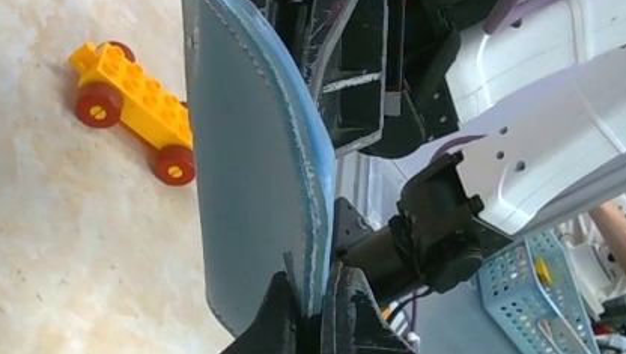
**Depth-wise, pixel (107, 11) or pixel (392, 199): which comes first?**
pixel (107, 11)

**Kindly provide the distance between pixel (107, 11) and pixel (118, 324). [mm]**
254 millimetres

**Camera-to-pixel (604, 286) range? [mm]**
1456 millimetres

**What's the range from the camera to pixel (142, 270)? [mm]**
381 millimetres

